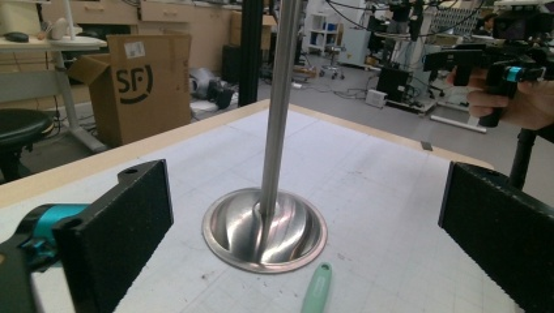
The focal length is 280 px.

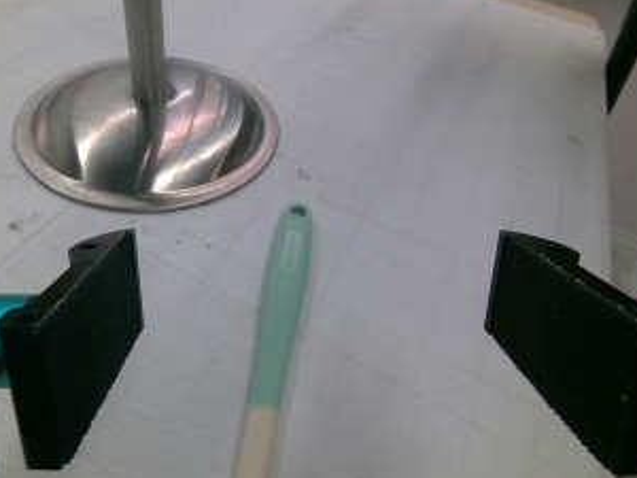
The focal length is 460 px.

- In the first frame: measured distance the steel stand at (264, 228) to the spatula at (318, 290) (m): 0.1
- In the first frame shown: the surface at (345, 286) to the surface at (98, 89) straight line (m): 1.8
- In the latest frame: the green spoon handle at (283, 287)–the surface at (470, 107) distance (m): 0.2
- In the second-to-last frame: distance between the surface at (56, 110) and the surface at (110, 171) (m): 2.1
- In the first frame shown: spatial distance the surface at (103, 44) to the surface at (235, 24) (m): 2.2
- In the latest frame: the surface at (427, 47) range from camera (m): 0.4
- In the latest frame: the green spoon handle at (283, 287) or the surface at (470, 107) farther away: surface at (470, 107)
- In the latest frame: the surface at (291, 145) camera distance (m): 0.3
